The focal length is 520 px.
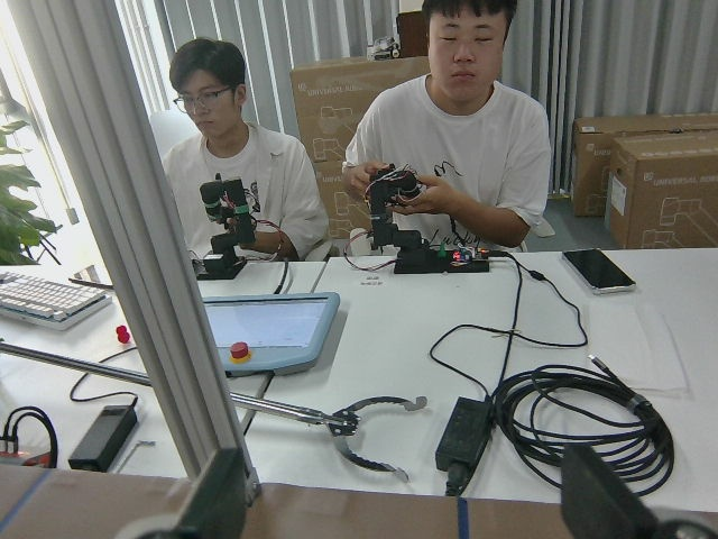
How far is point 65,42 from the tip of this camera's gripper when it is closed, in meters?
0.34

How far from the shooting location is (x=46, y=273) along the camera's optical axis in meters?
1.27

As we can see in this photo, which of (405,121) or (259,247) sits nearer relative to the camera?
(259,247)

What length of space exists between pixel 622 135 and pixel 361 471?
263.8 centimetres

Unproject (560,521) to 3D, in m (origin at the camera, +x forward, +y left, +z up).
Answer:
(0.481, -0.184, -0.233)

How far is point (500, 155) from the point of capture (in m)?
1.33

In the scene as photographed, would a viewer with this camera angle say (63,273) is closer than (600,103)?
Yes

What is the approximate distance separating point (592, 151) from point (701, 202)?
61.7 centimetres

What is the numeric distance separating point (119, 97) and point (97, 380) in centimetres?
67.4

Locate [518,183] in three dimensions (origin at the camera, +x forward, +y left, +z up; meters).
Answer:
(1.367, -0.412, 0.225)

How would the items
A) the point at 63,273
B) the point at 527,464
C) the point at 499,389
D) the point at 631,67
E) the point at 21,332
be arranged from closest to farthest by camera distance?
1. the point at 527,464
2. the point at 499,389
3. the point at 21,332
4. the point at 63,273
5. the point at 631,67

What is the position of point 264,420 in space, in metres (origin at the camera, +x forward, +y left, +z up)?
(0.755, 0.141, -0.218)

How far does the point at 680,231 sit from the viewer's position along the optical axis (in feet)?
8.04

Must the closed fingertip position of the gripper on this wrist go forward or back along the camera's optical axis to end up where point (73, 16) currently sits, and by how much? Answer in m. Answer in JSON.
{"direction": "forward", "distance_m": 0.173}

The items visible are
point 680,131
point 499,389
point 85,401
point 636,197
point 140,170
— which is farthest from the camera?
point 680,131

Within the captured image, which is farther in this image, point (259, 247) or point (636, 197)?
point (636, 197)

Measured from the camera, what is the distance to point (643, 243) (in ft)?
8.22

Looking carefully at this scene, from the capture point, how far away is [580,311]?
0.90 meters

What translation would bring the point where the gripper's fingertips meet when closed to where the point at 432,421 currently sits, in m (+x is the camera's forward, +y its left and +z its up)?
(0.556, -0.086, -0.151)

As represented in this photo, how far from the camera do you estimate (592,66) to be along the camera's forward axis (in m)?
2.96

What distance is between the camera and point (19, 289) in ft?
3.85

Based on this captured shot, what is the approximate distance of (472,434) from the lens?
0.65 m

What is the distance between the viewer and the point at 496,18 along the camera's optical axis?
1075 mm

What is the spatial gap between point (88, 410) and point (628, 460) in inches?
30.36

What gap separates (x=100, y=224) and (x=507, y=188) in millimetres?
1155

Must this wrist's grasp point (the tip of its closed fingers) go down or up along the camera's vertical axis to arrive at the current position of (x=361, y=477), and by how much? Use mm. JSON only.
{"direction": "down", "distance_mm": 199}

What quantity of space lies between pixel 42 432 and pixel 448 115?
1.08m
